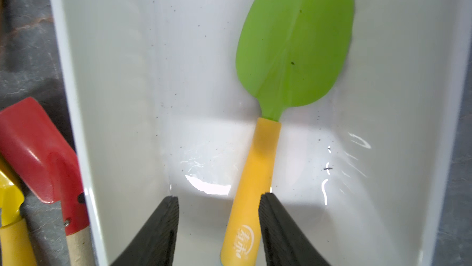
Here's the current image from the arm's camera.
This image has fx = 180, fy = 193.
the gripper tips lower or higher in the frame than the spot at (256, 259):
Higher.
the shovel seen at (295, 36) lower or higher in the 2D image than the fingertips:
Higher.
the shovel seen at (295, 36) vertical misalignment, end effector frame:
Up by 7.5 cm.
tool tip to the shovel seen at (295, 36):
11.1 cm.
